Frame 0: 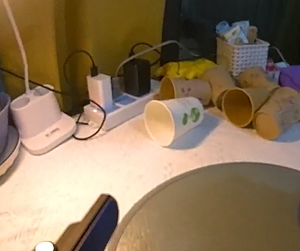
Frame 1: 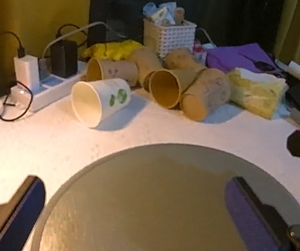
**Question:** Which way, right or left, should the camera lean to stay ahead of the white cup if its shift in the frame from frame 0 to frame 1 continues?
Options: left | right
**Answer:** left

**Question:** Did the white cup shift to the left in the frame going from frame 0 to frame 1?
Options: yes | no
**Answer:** yes

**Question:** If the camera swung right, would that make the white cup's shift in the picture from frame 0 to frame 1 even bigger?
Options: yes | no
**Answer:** yes

